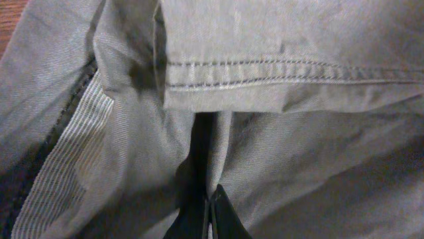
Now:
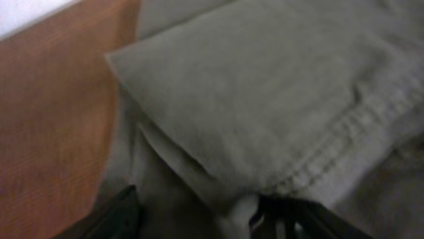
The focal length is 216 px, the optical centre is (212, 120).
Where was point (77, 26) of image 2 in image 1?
out of view
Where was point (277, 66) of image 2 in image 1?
out of view
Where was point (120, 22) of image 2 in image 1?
out of view
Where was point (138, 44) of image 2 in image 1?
out of view
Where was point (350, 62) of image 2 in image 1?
out of view
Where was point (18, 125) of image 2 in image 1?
out of view
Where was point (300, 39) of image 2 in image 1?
out of view
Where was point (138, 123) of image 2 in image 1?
out of view
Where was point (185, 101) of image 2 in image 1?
out of view
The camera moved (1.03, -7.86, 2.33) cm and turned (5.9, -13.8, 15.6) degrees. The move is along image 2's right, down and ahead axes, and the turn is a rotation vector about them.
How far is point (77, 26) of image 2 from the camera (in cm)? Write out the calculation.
In image 1: out of view, so can't triangulate
Estimated depth: about 15.2 cm
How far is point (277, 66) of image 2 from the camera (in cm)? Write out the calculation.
In image 1: out of view, so can't triangulate
Estimated depth: about 12.6 cm
